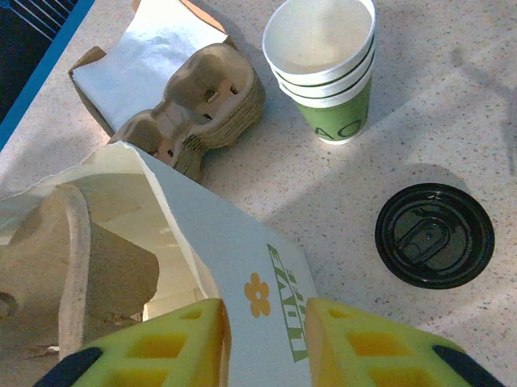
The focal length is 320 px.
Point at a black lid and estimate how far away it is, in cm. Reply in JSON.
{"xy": [435, 239], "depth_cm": 27.7}
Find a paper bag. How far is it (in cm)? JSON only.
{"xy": [170, 211], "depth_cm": 10.9}
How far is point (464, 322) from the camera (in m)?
0.272
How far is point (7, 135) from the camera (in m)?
0.626
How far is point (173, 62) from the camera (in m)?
0.452
